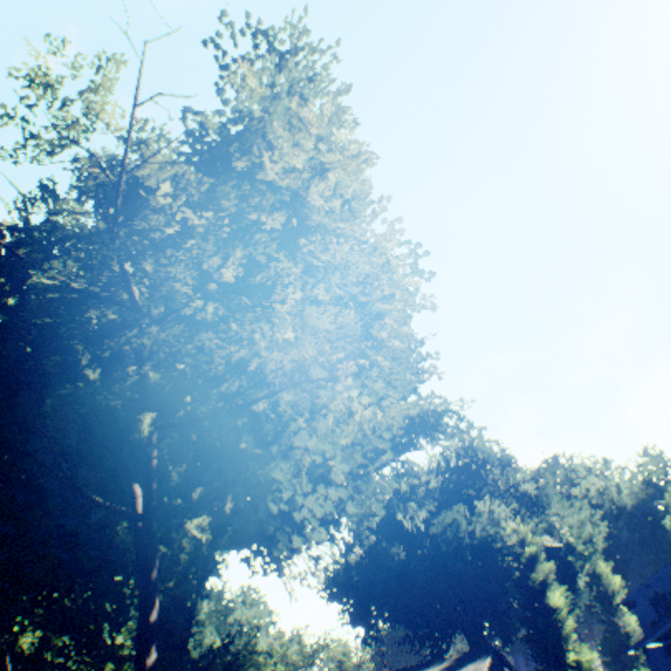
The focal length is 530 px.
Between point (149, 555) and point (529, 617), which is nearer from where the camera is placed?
point (149, 555)

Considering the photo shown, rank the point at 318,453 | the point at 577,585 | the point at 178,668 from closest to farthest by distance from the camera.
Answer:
1. the point at 318,453
2. the point at 178,668
3. the point at 577,585

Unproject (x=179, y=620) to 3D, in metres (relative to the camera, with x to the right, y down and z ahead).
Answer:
(-7.07, 13.37, 28.49)

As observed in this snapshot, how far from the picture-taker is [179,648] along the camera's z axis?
2801cm

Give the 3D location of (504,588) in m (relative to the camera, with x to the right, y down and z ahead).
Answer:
(16.41, 23.70, 51.46)

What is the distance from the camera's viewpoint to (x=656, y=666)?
37.8 m

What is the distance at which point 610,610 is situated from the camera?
243 ft

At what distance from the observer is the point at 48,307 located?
13623 mm

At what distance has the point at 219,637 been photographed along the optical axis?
7186 centimetres

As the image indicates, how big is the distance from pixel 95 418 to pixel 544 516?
53260 mm

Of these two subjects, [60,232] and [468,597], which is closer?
[60,232]

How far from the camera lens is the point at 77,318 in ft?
45.7

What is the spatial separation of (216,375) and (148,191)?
10806 mm

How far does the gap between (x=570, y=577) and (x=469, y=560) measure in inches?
541

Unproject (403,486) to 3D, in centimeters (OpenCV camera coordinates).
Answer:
(585, 1191, 4407)

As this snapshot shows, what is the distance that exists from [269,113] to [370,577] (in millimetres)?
45523

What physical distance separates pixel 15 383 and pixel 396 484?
32041 mm

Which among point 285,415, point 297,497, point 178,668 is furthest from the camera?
point 178,668

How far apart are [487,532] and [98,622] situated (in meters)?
33.4

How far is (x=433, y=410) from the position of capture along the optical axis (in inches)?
1690

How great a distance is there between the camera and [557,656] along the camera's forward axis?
43.3m

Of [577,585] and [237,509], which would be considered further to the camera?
[577,585]

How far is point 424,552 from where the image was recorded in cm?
5318
